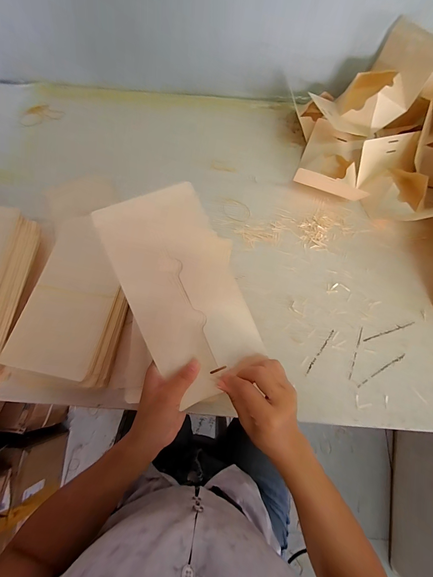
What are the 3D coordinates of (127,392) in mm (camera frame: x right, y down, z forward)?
(-127, 149, 352)

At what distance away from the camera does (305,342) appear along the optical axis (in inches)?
16.13

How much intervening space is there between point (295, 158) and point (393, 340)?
415 millimetres

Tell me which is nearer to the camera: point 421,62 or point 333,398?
point 333,398

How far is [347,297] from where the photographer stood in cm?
44.0

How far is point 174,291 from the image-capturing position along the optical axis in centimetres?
29.2

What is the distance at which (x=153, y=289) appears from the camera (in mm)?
287

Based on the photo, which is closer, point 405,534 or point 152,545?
point 152,545

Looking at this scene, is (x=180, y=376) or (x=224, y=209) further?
(x=224, y=209)

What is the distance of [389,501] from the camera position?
36.55 inches

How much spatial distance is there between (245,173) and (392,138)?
289 millimetres

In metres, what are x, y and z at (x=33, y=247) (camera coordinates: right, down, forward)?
(-0.294, -0.066, 0.395)

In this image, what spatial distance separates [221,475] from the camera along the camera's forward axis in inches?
16.07

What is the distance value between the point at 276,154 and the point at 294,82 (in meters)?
0.172

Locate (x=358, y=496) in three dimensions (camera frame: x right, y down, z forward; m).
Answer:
(0.540, 0.792, 0.935)

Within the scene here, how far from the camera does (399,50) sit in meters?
0.452

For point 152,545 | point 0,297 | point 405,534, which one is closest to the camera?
point 152,545

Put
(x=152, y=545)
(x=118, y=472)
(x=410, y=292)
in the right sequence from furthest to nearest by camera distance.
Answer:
(x=410, y=292)
(x=118, y=472)
(x=152, y=545)

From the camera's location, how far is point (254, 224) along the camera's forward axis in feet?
1.577

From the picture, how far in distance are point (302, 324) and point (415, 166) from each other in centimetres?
39.7

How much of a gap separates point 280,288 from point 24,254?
0.418 m

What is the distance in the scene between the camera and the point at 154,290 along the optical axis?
0.287 meters

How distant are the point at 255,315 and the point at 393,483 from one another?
1060 mm
